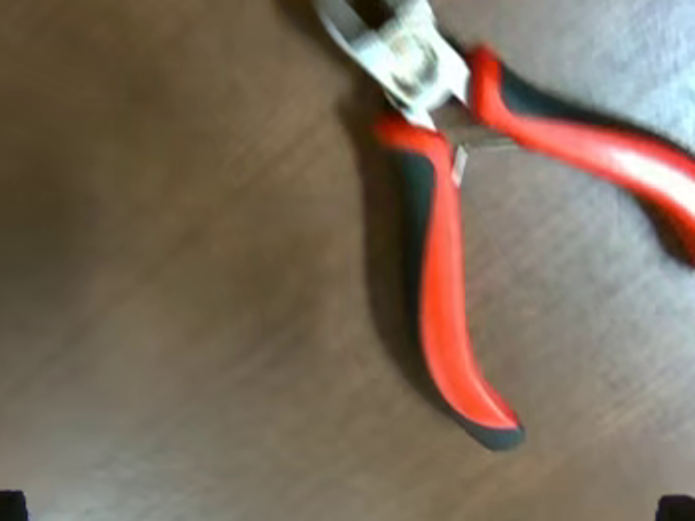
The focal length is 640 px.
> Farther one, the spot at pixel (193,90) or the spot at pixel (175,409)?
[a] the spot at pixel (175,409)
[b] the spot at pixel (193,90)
a
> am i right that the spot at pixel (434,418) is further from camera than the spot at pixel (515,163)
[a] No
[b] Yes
b
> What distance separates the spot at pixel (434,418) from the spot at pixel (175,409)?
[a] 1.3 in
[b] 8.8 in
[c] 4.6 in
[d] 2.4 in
d
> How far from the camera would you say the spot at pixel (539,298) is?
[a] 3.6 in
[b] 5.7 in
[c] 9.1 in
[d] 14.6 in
b
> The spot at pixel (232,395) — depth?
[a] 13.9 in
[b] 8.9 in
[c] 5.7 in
c
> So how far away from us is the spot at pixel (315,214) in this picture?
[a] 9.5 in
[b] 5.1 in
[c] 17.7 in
b
